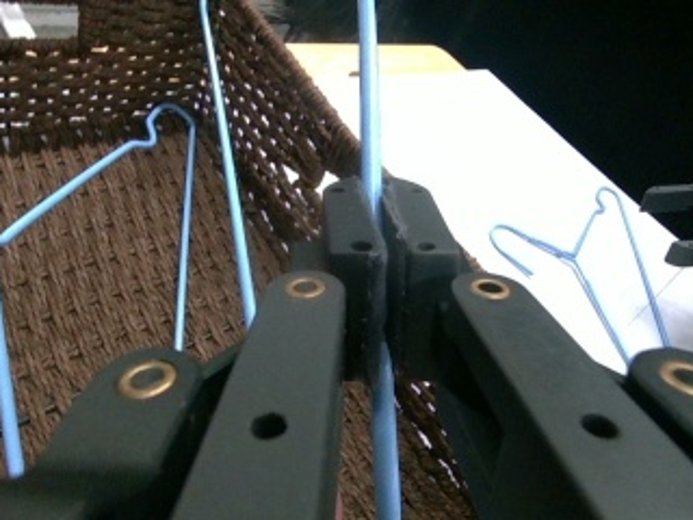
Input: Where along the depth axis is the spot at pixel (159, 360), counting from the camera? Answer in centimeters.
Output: Approximately 6.5 cm.
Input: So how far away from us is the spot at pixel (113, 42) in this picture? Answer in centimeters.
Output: 29.6 cm.
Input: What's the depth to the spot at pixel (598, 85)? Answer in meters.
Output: The spot at pixel (598, 85) sits about 1.235 m away.
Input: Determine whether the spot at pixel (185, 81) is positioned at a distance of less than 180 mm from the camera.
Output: no
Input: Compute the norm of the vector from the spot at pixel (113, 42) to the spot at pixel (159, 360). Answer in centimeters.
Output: Just about 30.2 cm.
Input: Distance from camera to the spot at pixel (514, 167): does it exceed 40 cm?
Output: yes
